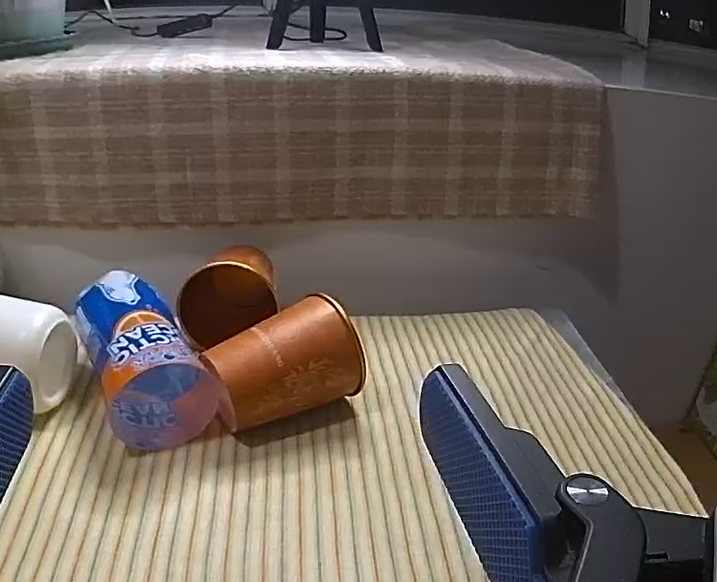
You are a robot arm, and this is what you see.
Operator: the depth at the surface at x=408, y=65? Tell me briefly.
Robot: About 44.8 cm from the camera.
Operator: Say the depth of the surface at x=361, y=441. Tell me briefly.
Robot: Around 35.6 cm.
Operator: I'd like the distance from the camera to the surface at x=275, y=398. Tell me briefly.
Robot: Roughly 33.5 cm.
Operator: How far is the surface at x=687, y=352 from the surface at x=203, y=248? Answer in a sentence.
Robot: I'd say 61.3 cm.
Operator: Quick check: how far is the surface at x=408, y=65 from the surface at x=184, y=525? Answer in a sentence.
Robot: My estimate is 36.9 cm.
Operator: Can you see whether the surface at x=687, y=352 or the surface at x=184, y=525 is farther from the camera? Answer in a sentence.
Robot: The surface at x=687, y=352 is more distant.
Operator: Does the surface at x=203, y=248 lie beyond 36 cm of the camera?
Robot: Yes.
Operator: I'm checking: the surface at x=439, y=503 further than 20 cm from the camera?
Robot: Yes.
